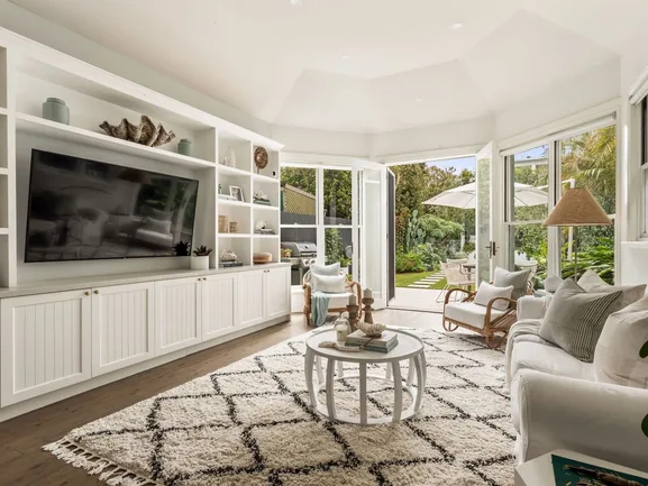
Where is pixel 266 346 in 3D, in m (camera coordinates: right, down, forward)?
(-0.60, 1.08, 4.13)

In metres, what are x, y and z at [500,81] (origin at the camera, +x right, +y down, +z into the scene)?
(2.19, -2.01, 4.83)

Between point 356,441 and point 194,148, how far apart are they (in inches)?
141

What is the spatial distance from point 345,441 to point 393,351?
0.57 m

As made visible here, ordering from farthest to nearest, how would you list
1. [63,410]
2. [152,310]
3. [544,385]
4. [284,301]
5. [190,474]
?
[284,301]
[152,310]
[63,410]
[190,474]
[544,385]

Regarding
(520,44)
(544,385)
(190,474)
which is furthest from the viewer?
(520,44)

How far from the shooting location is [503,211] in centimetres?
528

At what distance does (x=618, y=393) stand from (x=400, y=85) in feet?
16.2

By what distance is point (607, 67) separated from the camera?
365 cm

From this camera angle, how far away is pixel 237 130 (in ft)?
15.4

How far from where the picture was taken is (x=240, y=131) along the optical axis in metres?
4.75

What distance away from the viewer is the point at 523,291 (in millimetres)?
4067

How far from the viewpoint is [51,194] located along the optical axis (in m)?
2.92

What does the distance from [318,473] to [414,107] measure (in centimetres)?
516

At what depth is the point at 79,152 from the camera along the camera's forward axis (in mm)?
3309

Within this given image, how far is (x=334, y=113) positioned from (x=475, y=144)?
6.96ft

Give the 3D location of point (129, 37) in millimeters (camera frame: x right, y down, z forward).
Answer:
(-1730, -1832, 3535)

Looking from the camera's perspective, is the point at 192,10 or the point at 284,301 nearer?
the point at 192,10

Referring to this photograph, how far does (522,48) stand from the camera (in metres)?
4.21

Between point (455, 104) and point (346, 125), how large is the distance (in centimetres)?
164

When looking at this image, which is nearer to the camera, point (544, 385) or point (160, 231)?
point (544, 385)

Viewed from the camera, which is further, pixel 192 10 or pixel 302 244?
pixel 302 244

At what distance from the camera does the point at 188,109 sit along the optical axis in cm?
397
